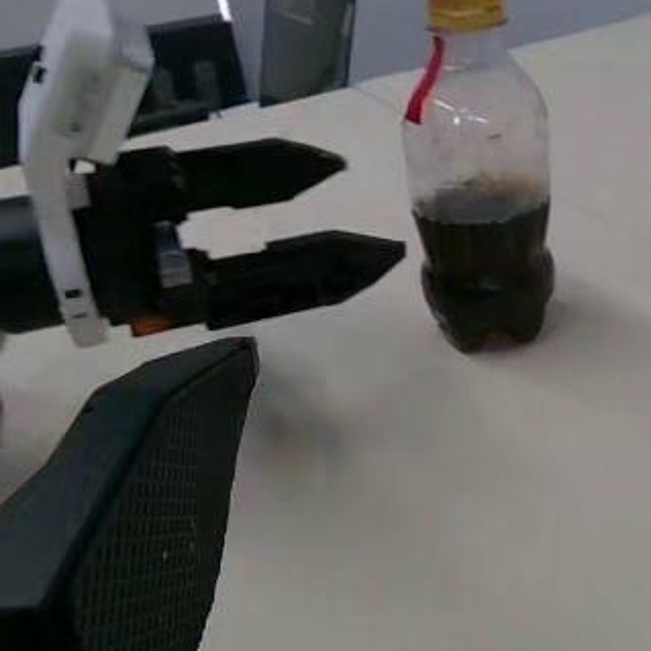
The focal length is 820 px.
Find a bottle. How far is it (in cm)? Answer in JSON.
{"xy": [476, 186], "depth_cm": 32.6}
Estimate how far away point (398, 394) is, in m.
0.36
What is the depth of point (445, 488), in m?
0.30
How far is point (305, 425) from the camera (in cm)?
34.4
